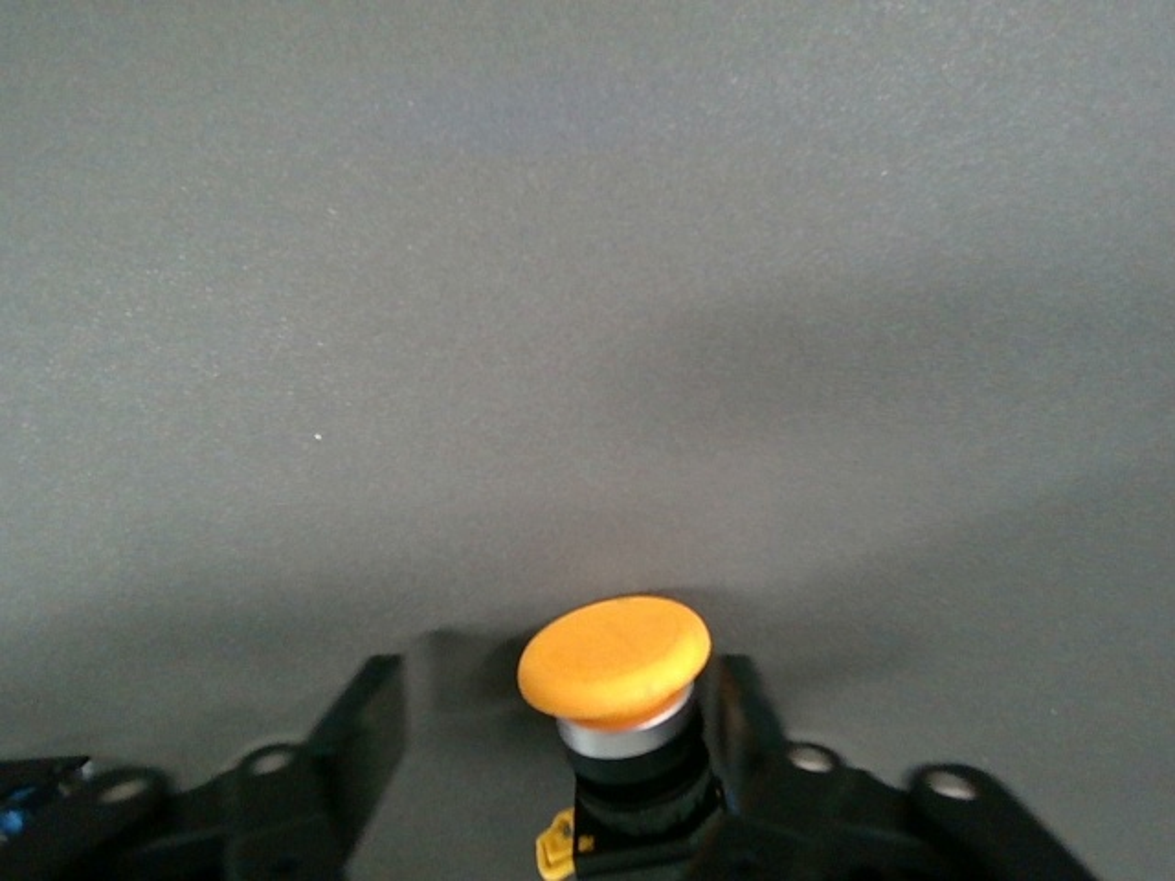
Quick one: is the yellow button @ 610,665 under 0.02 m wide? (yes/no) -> No.
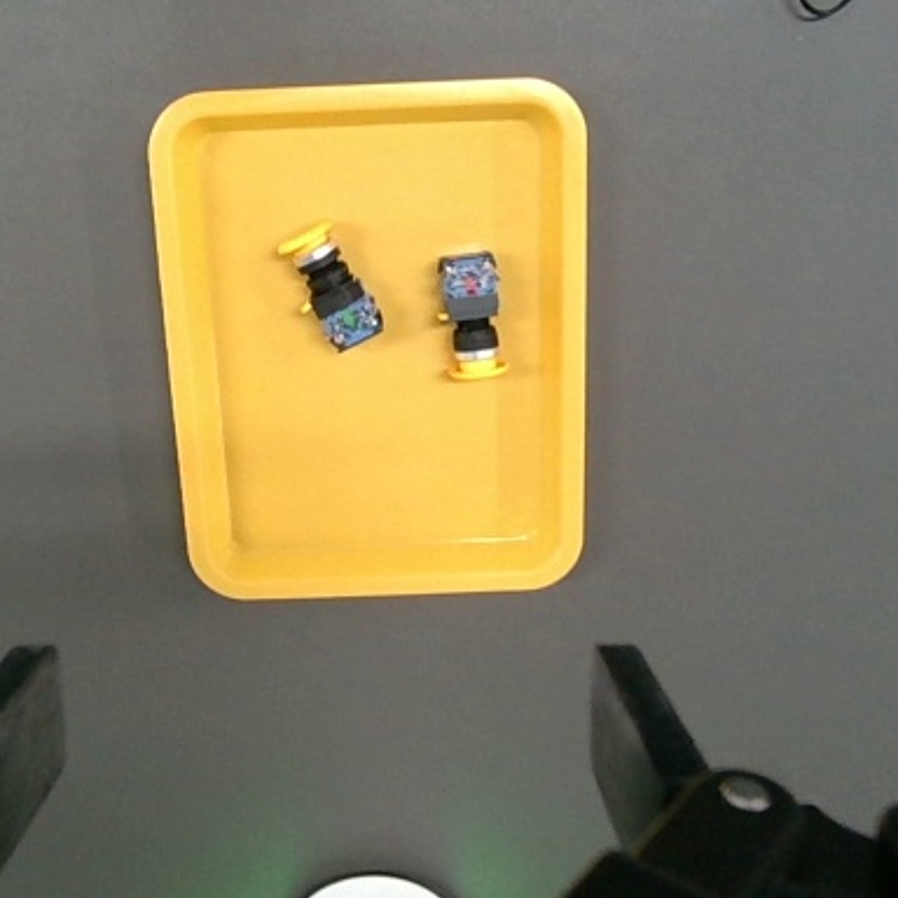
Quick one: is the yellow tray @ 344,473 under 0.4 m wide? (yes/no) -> Yes.
